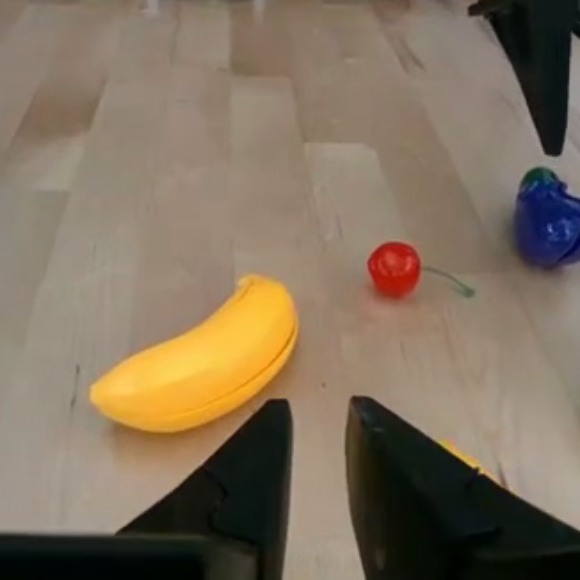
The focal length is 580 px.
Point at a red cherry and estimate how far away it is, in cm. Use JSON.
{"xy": [394, 269], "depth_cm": 26.8}
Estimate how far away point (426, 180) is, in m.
0.355
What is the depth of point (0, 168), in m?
0.344
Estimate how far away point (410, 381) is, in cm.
24.6
